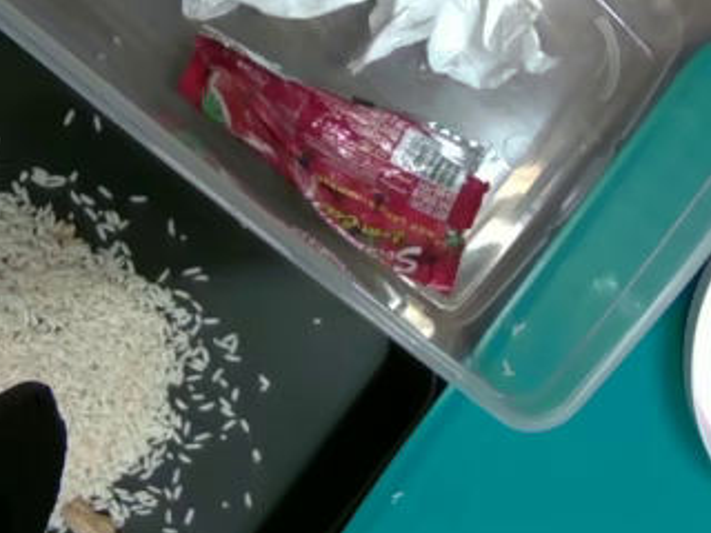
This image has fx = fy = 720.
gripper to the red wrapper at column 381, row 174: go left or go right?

Left

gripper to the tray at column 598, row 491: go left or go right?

Right

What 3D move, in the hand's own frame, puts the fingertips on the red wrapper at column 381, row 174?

Left: 1.3cm; down: 6.4cm; forward: 20.2cm

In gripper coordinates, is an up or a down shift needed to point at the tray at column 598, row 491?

Down

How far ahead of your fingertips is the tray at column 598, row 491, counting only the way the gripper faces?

About 17.8cm

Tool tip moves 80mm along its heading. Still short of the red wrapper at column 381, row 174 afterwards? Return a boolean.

True

